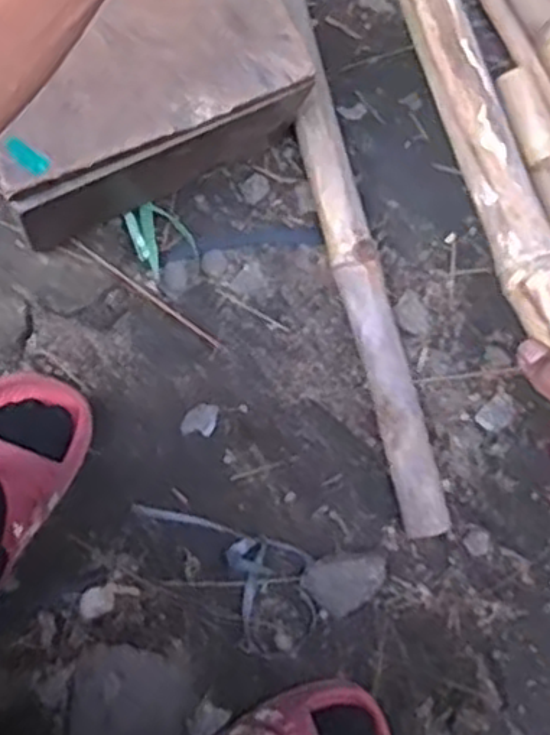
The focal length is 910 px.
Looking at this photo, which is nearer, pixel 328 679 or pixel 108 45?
pixel 108 45

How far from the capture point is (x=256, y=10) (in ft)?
2.036

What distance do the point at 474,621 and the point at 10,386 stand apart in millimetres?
414

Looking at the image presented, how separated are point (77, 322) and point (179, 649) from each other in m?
0.276

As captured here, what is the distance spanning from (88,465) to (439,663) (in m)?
0.319

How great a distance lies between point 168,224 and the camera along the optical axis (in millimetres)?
764

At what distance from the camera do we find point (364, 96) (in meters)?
0.791

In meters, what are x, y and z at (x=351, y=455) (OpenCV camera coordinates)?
(0.061, 0.070, 0.773)

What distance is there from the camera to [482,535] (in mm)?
764

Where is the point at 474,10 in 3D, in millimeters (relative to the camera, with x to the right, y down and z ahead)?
(180, -325, 811)

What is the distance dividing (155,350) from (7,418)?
0.133m

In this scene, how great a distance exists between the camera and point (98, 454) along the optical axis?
76.6 cm

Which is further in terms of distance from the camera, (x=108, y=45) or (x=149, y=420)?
(x=149, y=420)

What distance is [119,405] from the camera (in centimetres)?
76.5

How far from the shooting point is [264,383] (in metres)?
0.777

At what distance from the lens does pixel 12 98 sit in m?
0.340

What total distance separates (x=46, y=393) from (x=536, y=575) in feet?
1.361

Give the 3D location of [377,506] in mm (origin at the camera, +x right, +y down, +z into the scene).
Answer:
(81, 109, 769)

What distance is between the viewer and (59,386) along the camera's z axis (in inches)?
29.45

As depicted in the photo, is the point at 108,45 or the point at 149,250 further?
the point at 149,250

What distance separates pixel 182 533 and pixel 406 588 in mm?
185
